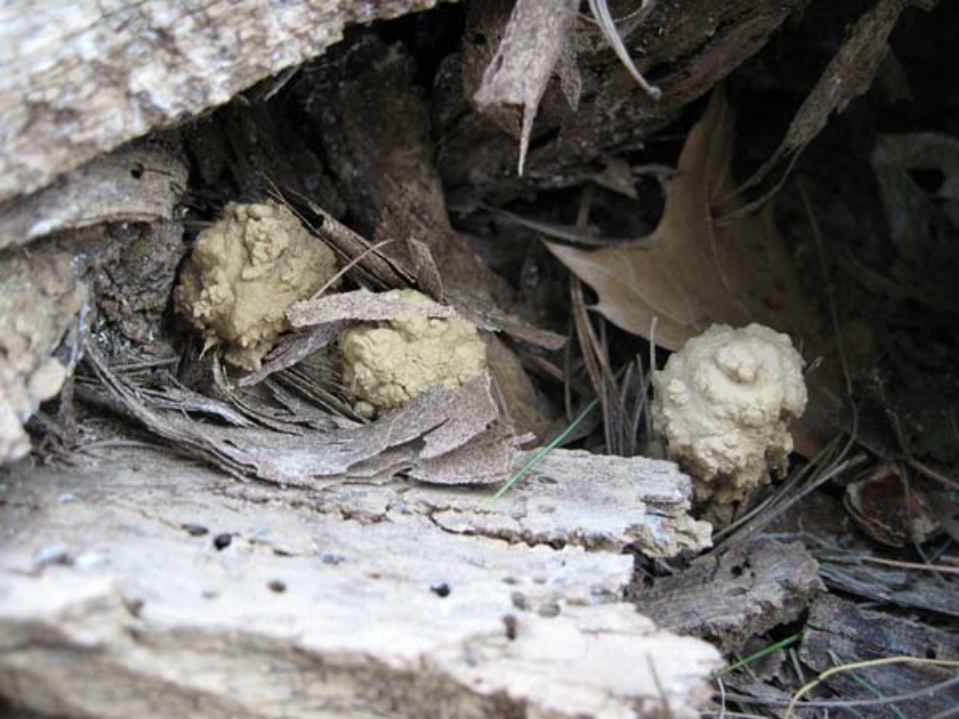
The wood chip at (362, 309) is roughly 0.7 cm across.
Between the curled dry leaf at (710, 269) and the wood chip at (362, 309), the more distant from the lens is the curled dry leaf.
The true length of the wood chip at (362, 309), not its pixel size, is 3.6 cm.
